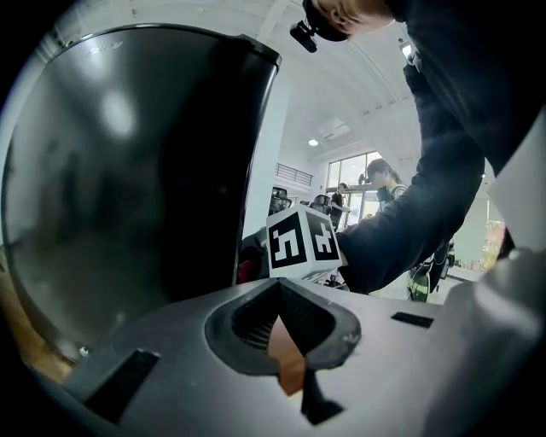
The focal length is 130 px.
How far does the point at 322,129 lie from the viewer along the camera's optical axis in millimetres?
5077

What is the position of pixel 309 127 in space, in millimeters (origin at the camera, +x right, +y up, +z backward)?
(1592, 4079, -5227)

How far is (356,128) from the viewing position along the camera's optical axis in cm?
170.4

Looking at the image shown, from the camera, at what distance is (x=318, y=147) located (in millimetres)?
6423

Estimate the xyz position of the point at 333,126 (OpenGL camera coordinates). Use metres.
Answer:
(2.547, 3.886, -4.732)

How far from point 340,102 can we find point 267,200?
1.836 meters

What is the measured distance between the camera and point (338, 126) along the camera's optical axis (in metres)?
4.611

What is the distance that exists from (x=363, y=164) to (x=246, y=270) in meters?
6.936

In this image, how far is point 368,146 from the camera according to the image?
4.628 metres

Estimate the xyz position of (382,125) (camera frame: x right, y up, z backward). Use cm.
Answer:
(177.6, 149.3, -149.3)

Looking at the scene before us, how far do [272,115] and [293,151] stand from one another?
22.107 ft

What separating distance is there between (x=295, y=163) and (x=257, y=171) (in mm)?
7078

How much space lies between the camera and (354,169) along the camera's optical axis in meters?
5.539

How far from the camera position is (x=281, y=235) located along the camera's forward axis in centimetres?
13.7

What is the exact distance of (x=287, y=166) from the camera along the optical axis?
7.250 m

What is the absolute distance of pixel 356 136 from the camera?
180.53 inches
